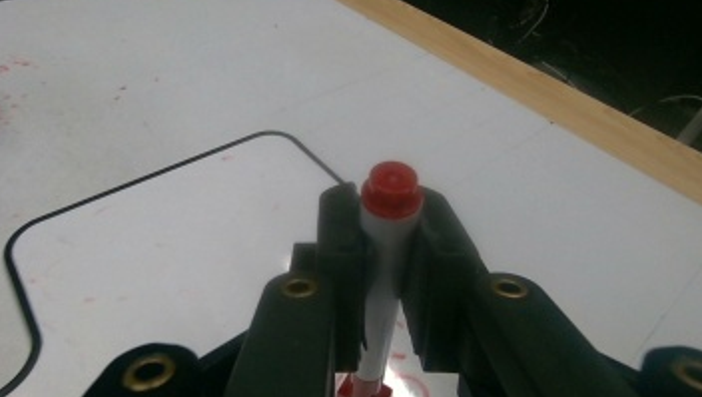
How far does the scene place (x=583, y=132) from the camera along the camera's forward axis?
0.344 meters

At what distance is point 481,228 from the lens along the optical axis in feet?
0.781

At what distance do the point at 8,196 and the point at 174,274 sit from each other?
0.110 metres

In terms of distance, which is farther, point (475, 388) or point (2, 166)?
point (2, 166)

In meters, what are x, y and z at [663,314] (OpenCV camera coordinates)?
(0.150, 0.056, 0.209)

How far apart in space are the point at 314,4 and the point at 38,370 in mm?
376

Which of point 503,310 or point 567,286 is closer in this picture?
point 503,310

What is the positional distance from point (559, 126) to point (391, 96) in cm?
12.2

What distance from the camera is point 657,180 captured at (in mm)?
281

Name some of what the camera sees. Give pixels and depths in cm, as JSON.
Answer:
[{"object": "red-capped marker", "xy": [385, 260], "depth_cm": 9.0}]

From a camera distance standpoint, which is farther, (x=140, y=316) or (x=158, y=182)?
(x=158, y=182)

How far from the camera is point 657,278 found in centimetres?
22.4

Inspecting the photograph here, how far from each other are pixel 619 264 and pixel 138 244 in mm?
245

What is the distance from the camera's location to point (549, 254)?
229 mm

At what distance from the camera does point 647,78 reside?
1472 millimetres

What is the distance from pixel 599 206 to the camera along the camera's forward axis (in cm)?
25.9

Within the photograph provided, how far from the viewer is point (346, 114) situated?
302 mm

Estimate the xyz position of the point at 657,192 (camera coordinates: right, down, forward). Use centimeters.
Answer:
(19.0, -0.4, 27.2)
